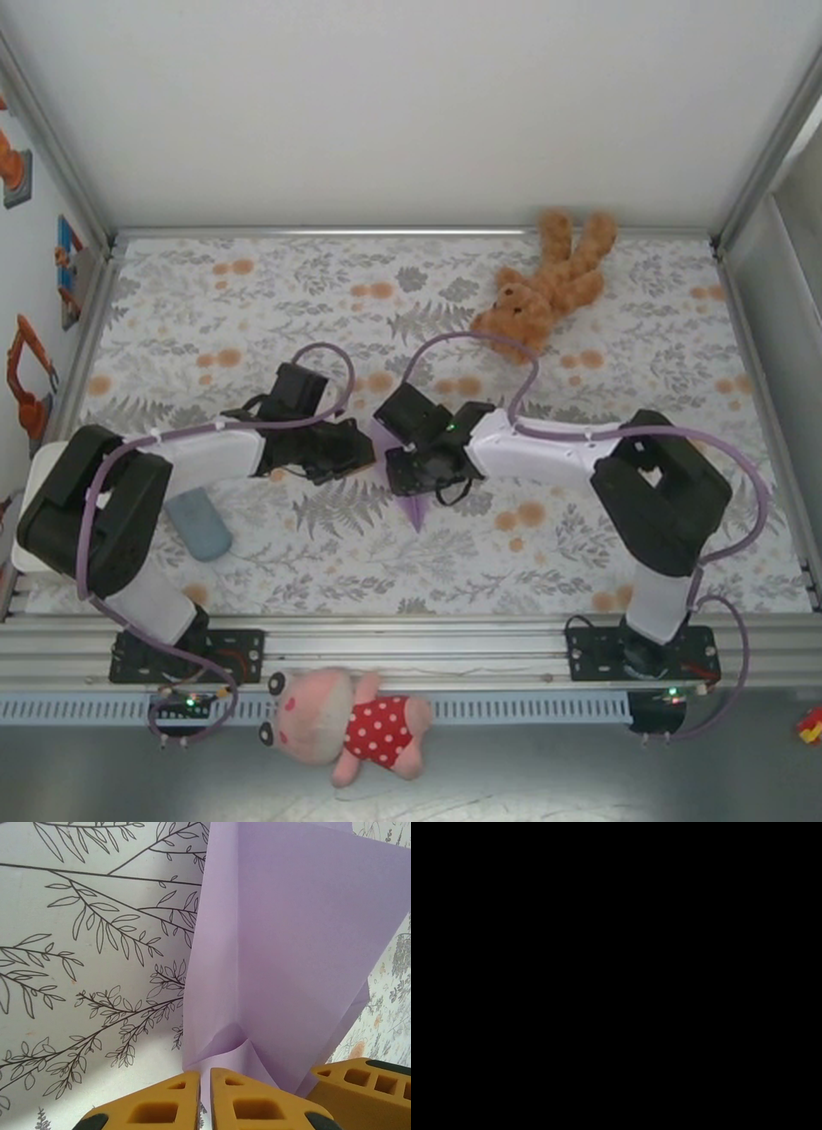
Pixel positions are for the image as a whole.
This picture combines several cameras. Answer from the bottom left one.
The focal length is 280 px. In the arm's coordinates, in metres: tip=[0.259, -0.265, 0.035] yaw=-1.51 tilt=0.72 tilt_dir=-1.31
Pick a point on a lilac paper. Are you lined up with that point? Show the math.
Lilac paper: at (281, 936)
Spot straight below the gripper: (161, 1050)
Offset right in the image ≈ 0.042 m
Offset up in the image ≈ 0.044 m
Image right, in the arm's axes = (cos(yaw), sin(yaw)) = (cos(-1.51), sin(-1.51)) = (0.061, -0.998)
Image up, in the arm's axes = (-sin(yaw), cos(yaw)) = (0.998, 0.061)
Move = offset right * image right + offset up * image up = 0.042 * (0.061, -0.998) + 0.044 * (0.998, 0.061) = (0.046, -0.039) m
Target = tip + move = (0.259, -0.265) + (0.046, -0.039) = (0.305, -0.304) m
Length of the move = sqrt(0.046^2 + (-0.039)^2) = 0.060 m
Lined up (within 0.02 m)? 0.060 >= 0.02, so no
